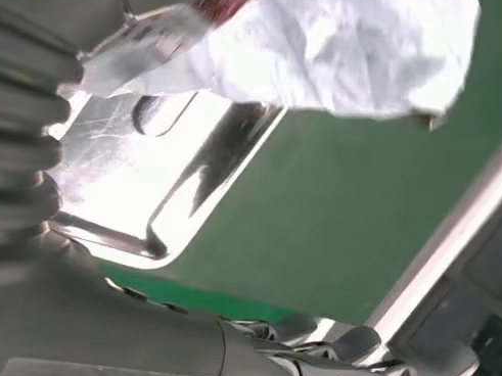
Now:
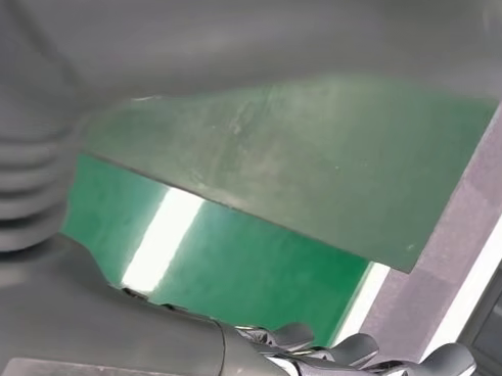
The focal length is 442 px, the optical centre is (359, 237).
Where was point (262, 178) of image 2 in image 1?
[238, 257]
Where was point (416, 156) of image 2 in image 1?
[386, 231]
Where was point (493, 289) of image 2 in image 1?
[436, 292]
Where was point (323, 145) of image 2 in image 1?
[301, 227]
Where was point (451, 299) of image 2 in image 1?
[395, 296]
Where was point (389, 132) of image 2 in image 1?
[365, 213]
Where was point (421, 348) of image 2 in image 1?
hidden
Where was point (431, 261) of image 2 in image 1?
hidden
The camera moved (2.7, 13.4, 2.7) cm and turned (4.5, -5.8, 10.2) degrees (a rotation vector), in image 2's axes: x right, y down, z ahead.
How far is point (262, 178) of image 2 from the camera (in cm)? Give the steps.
Same point in image 1: (238, 257)
Lens distortion: small
Without the rotation = (238, 257) rotated by (-4.5, 5.8, -10.2) degrees = (292, 308)
Disparity in y = 308 - 178 = 130 px
Pixels from centre = 308 - 237 = 71 px
Depth = (focal length * move down - pixels from centre * move ahead) / disparity = (442 * 13.4 - 71 * 2.7) / 130 = (5922.8 - 191.7) / 130 = 5731.1 / 130 = 44.1 cm
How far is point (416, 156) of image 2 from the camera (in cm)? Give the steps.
Same point in image 1: (386, 231)
Lens distortion: small
Without the rotation = (386, 231) rotated by (-4.5, 5.8, -10.2) degrees = (433, 257)
Disparity in y = 257 - 156 = 101 px
Pixels from centre = 257 - 237 = 20 px
Depth = (focal length * move down - pixels from centre * move ahead) / disparity = (442 * 13.4 - 20 * 2.7) / 101 = (5922.8 - 54) / 101 = 5868.8 / 101 = 58.1 cm
